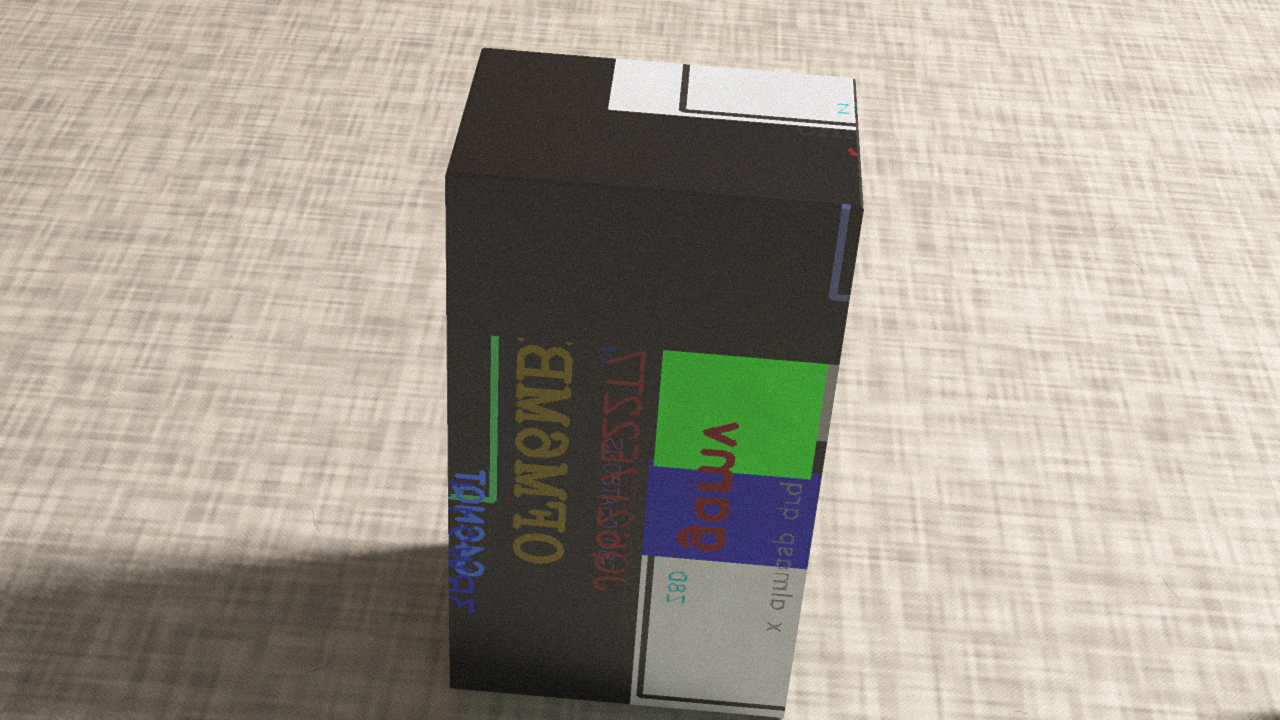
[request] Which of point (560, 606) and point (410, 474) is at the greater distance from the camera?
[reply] point (410, 474)
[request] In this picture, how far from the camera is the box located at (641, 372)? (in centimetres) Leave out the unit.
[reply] 42.0
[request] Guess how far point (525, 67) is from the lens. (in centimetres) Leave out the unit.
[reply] 43.0
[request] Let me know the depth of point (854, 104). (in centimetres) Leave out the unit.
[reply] 42.5
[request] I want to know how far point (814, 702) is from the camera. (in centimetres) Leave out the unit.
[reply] 49.4
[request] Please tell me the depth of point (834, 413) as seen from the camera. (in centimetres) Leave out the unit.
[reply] 59.5
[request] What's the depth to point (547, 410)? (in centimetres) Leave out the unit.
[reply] 42.9
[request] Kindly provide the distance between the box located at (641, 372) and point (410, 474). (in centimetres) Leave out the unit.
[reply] 16.0
